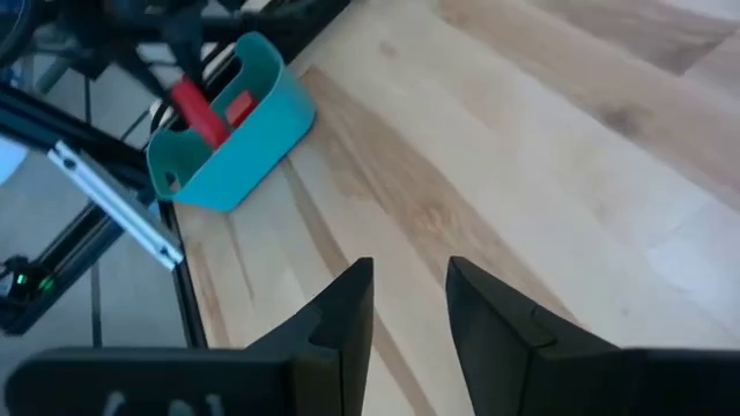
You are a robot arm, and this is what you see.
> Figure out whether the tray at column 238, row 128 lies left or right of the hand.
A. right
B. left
B. left
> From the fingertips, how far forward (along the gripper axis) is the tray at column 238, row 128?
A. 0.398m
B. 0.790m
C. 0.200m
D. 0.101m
C. 0.200m
